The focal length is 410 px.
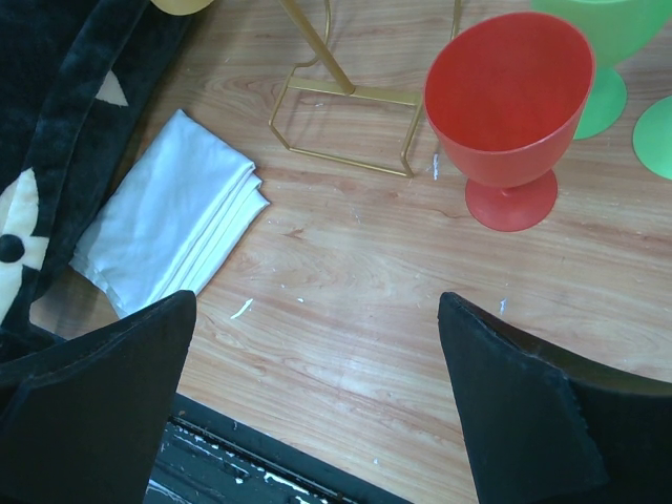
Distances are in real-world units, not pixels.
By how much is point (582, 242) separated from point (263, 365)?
0.315 m

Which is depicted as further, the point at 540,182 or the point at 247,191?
the point at 247,191

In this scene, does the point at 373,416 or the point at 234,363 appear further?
the point at 234,363

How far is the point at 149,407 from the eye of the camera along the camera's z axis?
0.370 feet

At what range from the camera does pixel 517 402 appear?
0.088m

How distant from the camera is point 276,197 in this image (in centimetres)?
45.4

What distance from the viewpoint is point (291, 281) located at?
0.425m

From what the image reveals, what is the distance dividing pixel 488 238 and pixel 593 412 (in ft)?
1.025

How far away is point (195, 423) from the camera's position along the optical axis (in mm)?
445

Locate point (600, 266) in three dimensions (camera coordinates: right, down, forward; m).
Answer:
(0.212, 0.013, 0.321)

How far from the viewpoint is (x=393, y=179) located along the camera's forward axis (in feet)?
1.327

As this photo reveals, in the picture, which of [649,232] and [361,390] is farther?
[361,390]

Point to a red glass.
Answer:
(509,105)

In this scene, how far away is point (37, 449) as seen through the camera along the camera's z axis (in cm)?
7.0

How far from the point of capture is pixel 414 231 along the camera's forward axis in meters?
0.385

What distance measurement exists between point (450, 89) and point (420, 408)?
0.843 feet

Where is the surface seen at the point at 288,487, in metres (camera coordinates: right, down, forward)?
(-0.042, 0.226, 0.384)

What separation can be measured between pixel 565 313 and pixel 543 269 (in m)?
0.039
